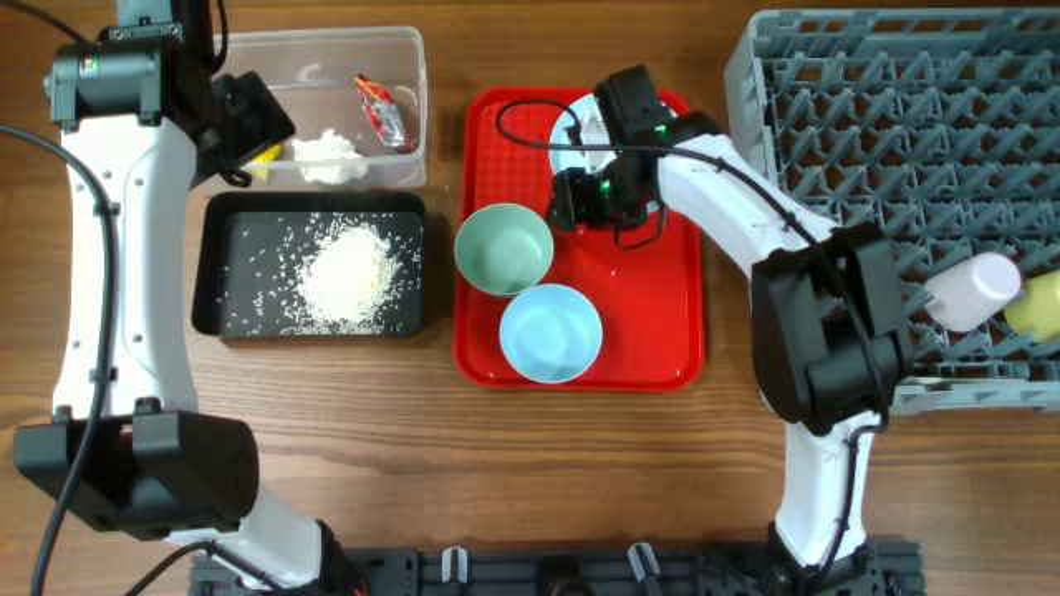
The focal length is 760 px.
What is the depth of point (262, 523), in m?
0.573
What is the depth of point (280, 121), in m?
0.672
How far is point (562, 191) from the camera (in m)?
0.843
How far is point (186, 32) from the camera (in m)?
0.522
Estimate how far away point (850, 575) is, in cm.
69.0
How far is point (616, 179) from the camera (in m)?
0.787
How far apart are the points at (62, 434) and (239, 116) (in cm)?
33.0
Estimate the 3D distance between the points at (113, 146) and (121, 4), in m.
0.134
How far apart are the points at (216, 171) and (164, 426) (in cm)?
30.1
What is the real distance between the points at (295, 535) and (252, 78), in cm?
40.2
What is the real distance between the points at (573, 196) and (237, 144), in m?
0.348
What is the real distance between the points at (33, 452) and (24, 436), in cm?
1.1
